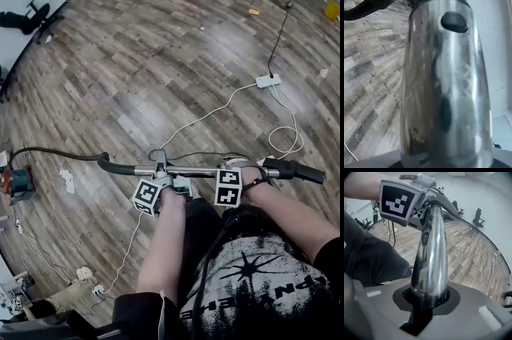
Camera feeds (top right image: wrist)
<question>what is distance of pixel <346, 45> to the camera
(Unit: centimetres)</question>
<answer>83.3 cm</answer>
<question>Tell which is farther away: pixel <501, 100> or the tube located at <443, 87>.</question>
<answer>pixel <501, 100></answer>
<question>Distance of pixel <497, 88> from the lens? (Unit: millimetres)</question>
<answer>3773 mm</answer>
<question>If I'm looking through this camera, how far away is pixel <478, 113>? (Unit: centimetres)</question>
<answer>6.2 cm</answer>
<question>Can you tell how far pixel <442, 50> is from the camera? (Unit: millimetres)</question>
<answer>69 mm</answer>
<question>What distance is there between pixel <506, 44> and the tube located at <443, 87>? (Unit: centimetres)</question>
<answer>415.2 cm</answer>
